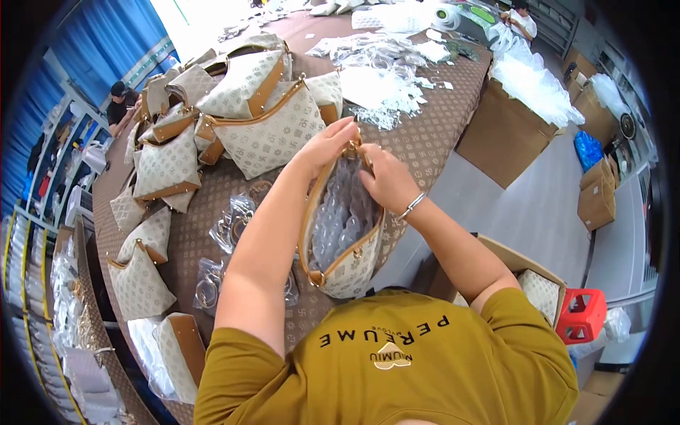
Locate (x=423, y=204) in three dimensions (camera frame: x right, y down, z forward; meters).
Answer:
(0.137, -0.018, 0.304)

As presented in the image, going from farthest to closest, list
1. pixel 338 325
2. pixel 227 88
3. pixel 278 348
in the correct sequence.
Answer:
pixel 227 88 → pixel 338 325 → pixel 278 348

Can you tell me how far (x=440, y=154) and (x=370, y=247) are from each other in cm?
43.2

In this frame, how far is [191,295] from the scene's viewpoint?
0.567 meters

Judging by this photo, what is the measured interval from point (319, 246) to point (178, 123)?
683 mm

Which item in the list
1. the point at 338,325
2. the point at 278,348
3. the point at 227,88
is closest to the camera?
the point at 278,348

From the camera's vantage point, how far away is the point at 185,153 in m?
0.569

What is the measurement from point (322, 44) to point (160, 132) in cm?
92.3

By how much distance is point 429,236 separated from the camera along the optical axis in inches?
11.82

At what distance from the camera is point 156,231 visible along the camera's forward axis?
0.577 meters

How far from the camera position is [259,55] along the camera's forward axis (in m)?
0.575

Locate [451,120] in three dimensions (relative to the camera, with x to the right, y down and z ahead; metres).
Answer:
(0.423, -0.342, 0.632)

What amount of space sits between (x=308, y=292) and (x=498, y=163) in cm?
141.6

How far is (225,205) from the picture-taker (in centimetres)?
67.8

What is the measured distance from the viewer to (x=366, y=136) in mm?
661

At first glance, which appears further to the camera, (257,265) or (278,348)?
(257,265)

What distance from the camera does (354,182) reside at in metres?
0.391

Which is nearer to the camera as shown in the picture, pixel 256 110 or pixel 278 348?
pixel 278 348

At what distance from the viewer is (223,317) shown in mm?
208

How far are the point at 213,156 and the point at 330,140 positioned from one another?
0.527 meters

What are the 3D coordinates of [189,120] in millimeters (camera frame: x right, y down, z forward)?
(-511, -345, 606)

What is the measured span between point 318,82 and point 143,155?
27.49 inches
